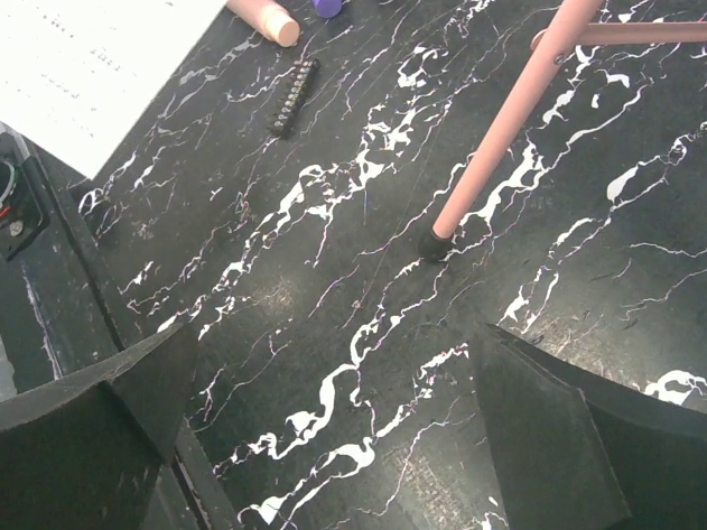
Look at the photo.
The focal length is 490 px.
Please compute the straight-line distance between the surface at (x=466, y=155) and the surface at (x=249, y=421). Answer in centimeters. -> 25
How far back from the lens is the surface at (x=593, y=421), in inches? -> 3
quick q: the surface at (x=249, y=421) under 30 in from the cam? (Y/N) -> Y
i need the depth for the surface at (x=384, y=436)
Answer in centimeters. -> 32
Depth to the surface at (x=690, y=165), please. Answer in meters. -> 0.30
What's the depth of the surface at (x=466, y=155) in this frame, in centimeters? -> 36
